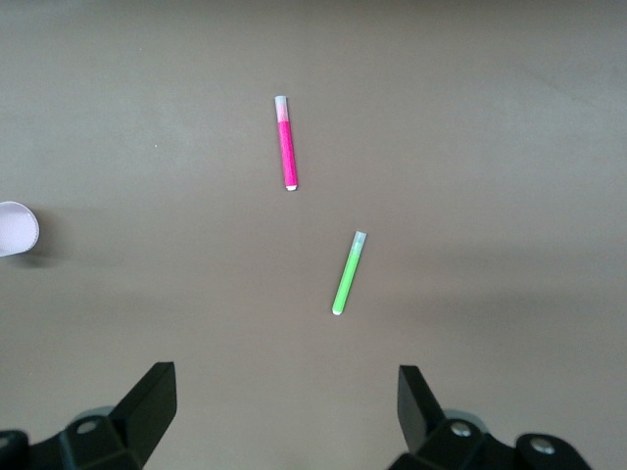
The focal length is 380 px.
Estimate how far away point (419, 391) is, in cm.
12.5
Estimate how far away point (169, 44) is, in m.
0.535
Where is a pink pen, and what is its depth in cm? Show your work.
Position in the image: (279, 100)
Edges: (280, 95), (292, 190)
Apparent span = √((292 − 280)² + (190 − 95)²) = 96 px
Real span ≈ 13.3 cm
Depth = focal length × real span ÷ apparent span = 380 × 13.3 ÷ 96 = 52.6 cm
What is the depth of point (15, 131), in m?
0.565
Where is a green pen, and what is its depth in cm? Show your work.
Position in the image: (360, 237)
Edges: (335, 314), (361, 232)
Apparent span = √((361 − 335)² + (314 − 232)²) = 86 px
Real span ≈ 13.2 cm
Depth = focal length × real span ÷ apparent span = 380 × 13.2 ÷ 86 = 58.3 cm
